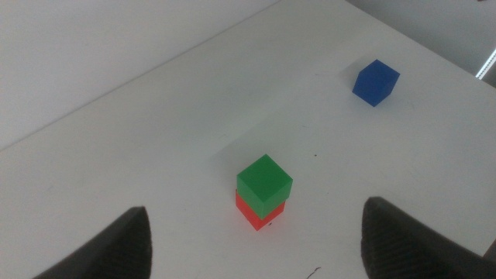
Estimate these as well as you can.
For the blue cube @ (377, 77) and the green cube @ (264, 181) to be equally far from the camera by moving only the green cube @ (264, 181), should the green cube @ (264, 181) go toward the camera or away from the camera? Away from the camera.
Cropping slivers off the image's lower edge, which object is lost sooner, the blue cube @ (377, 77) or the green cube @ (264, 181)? The green cube.
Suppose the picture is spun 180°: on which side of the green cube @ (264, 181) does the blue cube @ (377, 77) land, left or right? Left.
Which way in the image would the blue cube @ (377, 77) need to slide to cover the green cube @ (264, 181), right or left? Left.
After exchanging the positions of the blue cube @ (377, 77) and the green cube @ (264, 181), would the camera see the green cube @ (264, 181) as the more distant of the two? Yes.
